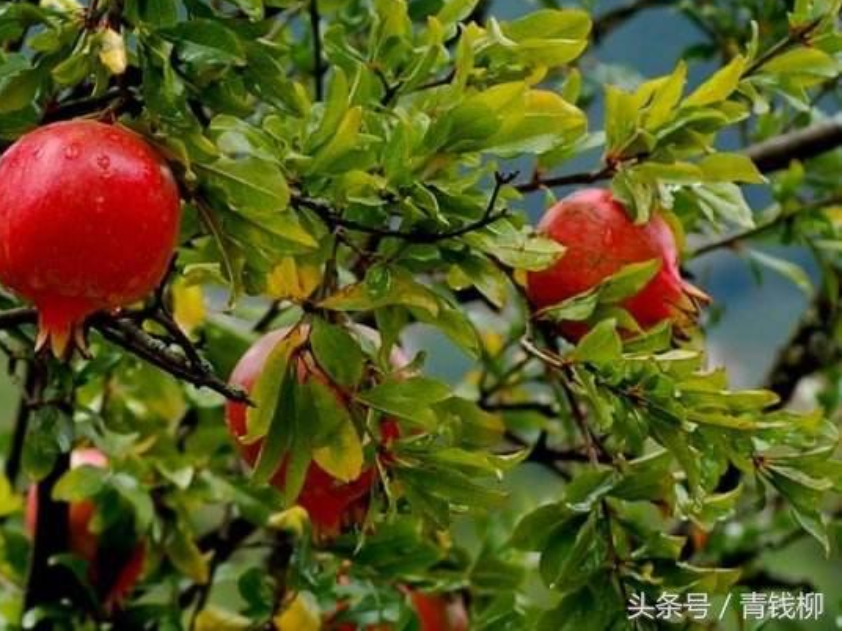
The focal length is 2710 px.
What's the camera depth reading for the leaf located at [270, 386]?
4.1 feet

whats closer to the camera the point at [775, 68] or the ripe red pomegranate located at [80, 222]
the ripe red pomegranate located at [80, 222]

From this vantage point, how far off is the point at [490, 120]?
4.0 feet

What distance is the point at [468, 109] from the camera at?
4.0 feet

Along the viewing direction, how far away is the point at [624, 353]?
4.2 feet

